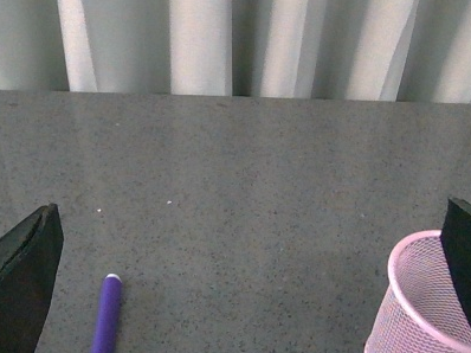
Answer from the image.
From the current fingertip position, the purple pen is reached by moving 80 mm to the left, 241 mm down and 137 mm forward.
